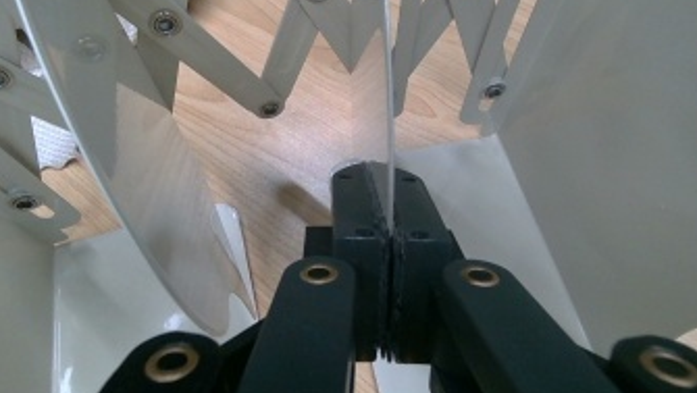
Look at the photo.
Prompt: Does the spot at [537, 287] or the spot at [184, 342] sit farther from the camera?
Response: the spot at [537, 287]

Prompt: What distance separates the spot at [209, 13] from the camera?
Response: ~27.1 cm

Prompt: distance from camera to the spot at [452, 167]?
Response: ~21.9 cm

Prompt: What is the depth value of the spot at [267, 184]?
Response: ~21.7 cm

